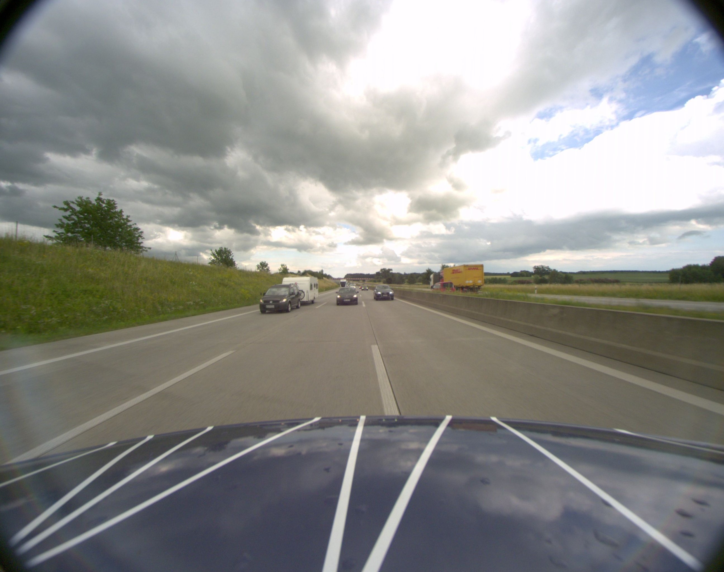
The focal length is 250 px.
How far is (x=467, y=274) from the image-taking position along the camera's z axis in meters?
30.8

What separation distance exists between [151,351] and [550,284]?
44728mm

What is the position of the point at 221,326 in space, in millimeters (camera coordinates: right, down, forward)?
(-6298, 1666, 11291)

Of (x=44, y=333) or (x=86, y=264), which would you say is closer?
(x=44, y=333)

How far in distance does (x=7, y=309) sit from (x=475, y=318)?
1959cm

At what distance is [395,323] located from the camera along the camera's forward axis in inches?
419

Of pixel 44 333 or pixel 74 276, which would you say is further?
pixel 74 276

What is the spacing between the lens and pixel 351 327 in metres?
10.0

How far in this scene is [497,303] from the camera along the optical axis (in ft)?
29.7

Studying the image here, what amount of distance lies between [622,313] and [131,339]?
47.8 ft

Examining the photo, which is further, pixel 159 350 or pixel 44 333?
pixel 44 333

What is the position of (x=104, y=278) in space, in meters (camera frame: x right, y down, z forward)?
(-17.91, -0.74, 17.61)

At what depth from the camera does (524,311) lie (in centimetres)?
750

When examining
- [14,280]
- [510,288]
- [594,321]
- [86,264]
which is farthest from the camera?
[510,288]

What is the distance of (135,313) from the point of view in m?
15.2

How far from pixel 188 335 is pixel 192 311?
39.9ft

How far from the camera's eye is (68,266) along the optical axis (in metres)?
16.4

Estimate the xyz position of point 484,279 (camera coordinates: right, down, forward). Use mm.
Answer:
(14012, -1060, 29422)

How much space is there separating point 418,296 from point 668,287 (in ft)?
97.7

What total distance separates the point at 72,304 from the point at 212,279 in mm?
19145

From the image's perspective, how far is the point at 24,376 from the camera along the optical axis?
17.3 ft

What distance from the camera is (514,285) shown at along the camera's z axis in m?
46.2

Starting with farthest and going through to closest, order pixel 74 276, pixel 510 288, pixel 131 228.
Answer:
pixel 510 288 → pixel 131 228 → pixel 74 276
